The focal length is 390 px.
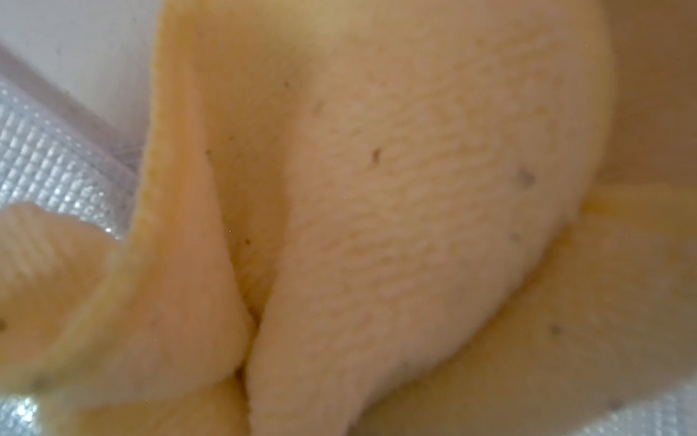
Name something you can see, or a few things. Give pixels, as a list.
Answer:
- cloth (388,209)

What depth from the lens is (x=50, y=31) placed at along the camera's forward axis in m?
0.076

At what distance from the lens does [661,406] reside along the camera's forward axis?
0.412ft

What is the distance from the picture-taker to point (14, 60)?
0.075 meters

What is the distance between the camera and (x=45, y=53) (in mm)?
76

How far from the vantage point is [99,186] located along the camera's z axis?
84mm

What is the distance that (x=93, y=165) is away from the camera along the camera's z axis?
0.083 m

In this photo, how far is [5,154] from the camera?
0.078m
